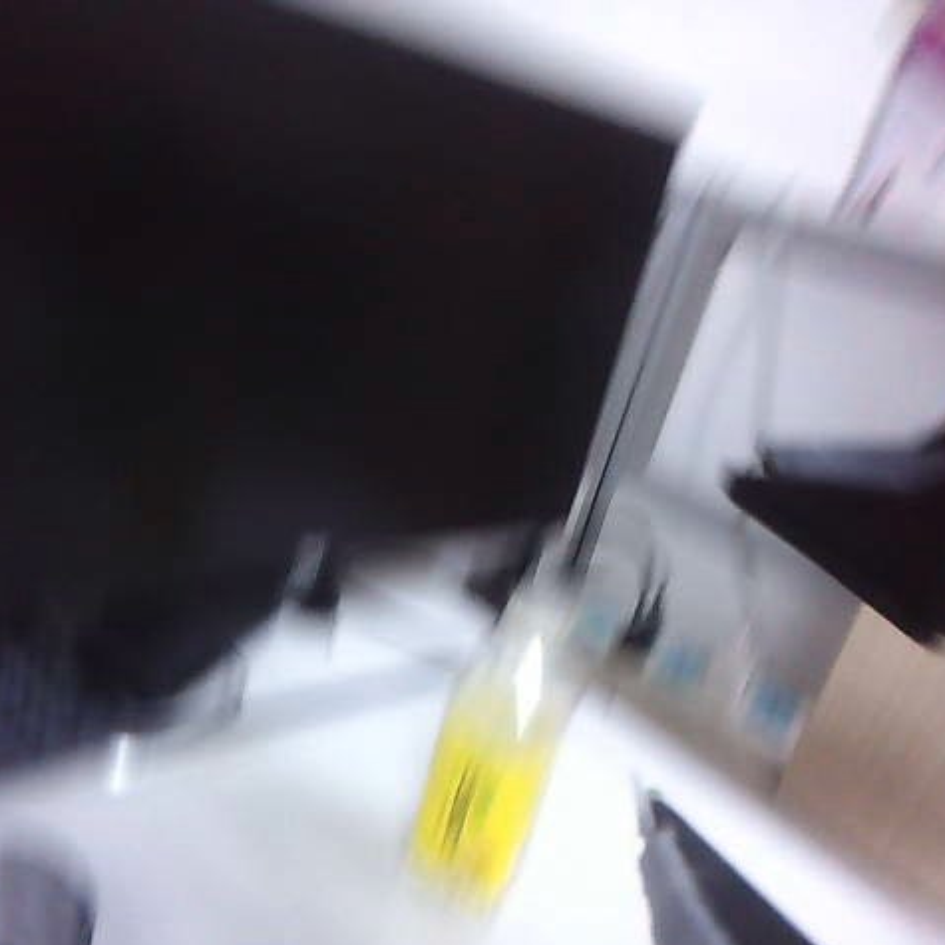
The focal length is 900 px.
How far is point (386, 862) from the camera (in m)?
0.483
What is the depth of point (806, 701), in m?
0.764
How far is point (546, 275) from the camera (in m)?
0.601
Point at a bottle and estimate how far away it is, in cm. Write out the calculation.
Position in the image: (512, 701)
Edges: (444, 722), (552, 759)
Apparent span = √((552 − 444)² + (759 − 722)²) = 114 px
Physical span ≈ 5.6 cm
Depth = focal length × physical span / apparent span = 900 × 5.6 / 114 = 44.2 cm
